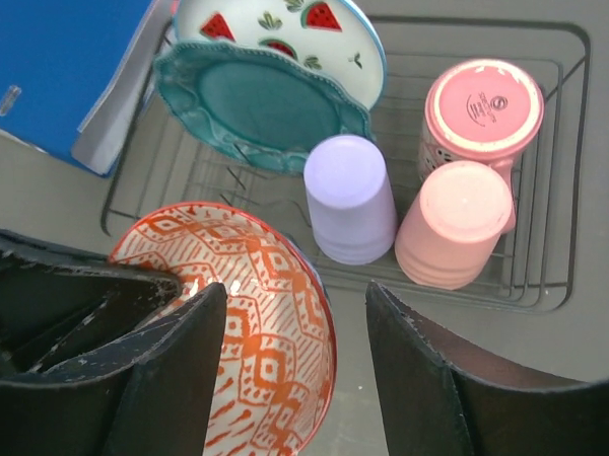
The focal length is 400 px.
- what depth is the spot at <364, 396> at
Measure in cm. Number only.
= 39.2
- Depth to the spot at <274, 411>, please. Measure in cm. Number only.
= 18.5
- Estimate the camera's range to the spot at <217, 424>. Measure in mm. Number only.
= 190
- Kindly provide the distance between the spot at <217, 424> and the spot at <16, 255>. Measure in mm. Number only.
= 117
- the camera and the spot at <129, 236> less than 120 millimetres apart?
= No.
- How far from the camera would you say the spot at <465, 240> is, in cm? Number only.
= 26.4
